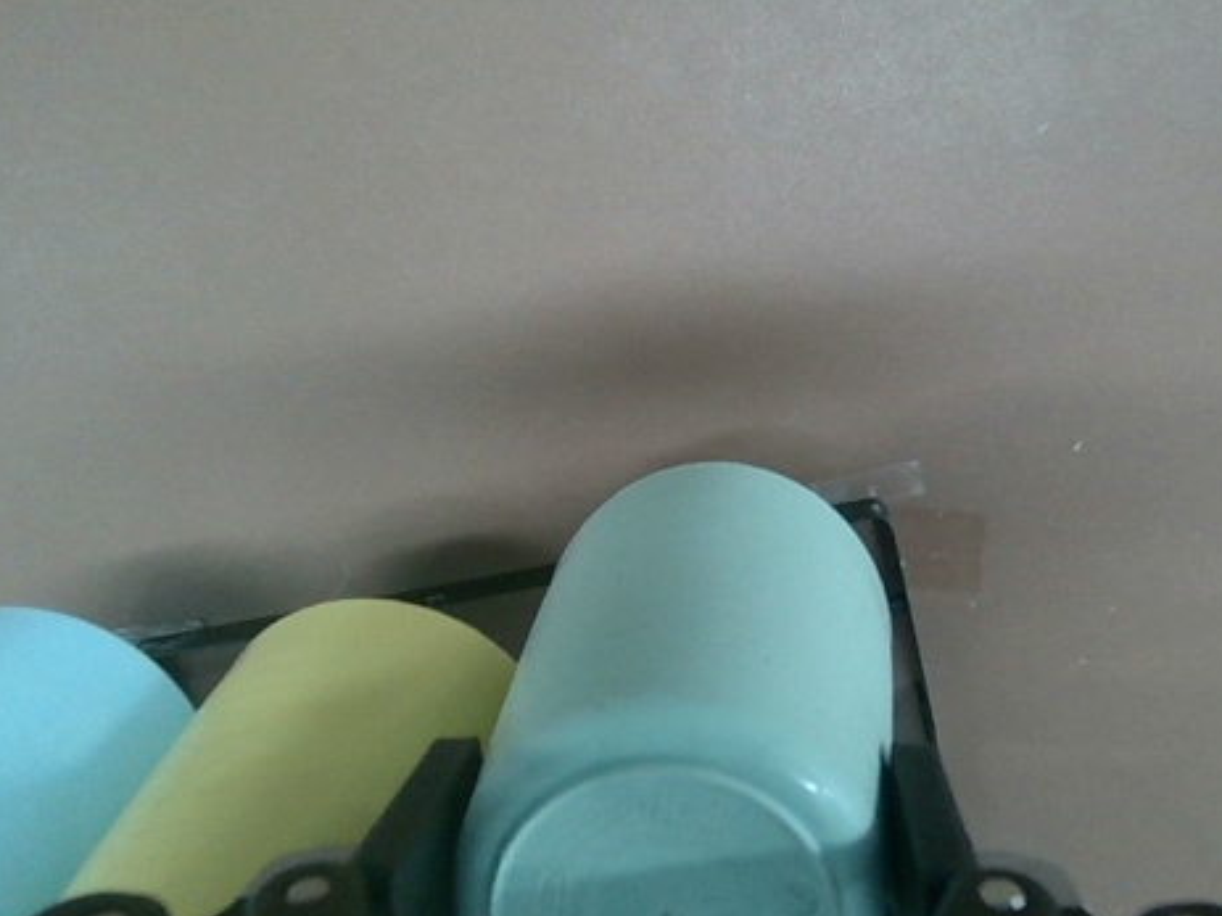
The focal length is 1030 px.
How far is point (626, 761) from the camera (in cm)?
12.5
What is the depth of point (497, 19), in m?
0.25
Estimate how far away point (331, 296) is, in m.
0.27
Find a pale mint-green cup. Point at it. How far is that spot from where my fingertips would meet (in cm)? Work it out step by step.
Where the fingertips would meet: at (691, 793), depth ~ 16.4 cm
Pale mint-green cup: at (690, 766), depth ~ 12.5 cm
Forward = object depth - fingertip depth = 12.5 - 16.4 = -3.9 cm
Right of the fingertips ~ 0.2 cm
Down from the fingertips ~ -1.7 cm
Straight-line distance = sqrt(forward**2 + right**2 + down**2) = sqrt((-3.9)**2 + 0.2**2 + (-1.7)**2) = 4.3 cm
